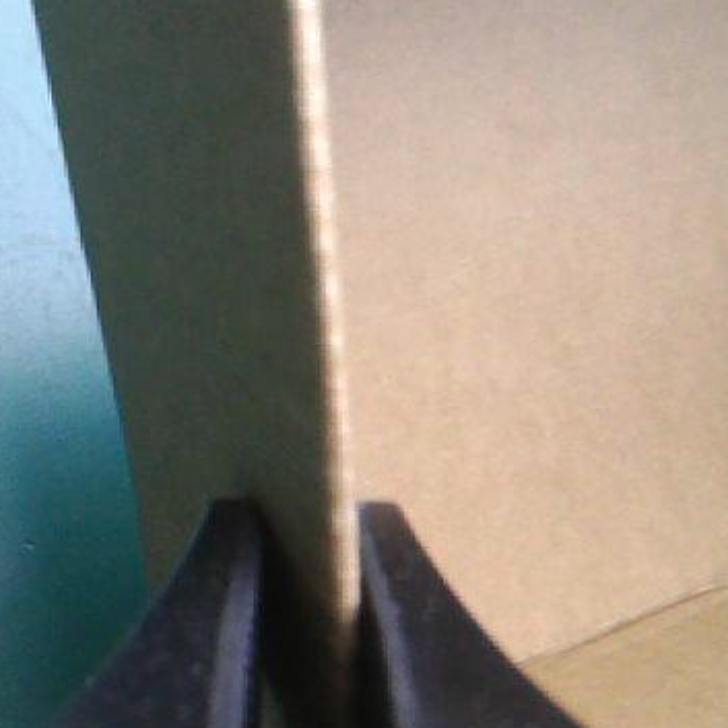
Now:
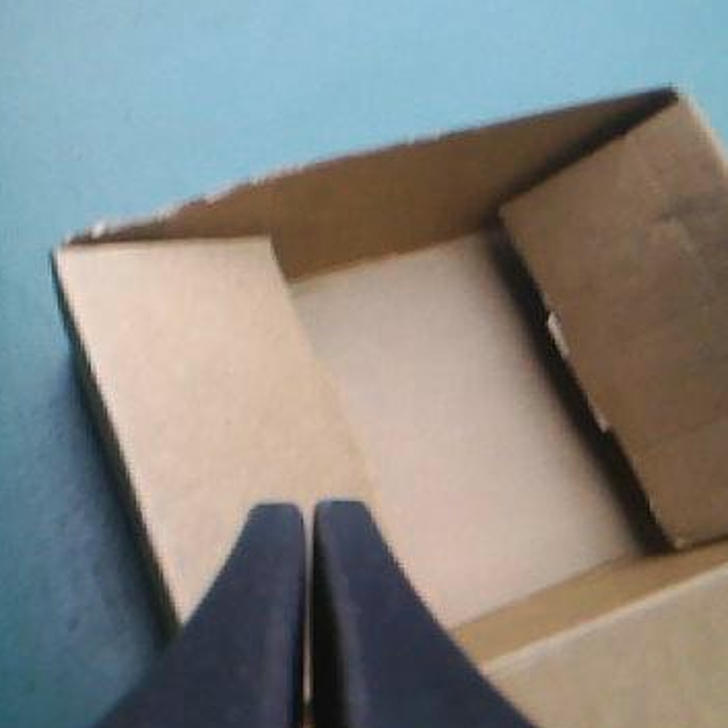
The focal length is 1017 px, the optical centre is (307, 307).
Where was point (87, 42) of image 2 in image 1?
out of view
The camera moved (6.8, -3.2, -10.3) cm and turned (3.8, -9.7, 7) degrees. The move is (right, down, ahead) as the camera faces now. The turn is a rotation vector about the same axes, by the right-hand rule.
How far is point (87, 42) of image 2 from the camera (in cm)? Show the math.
Same point in image 1: out of view, so can't triangulate
Estimated depth ≈ 52.2 cm
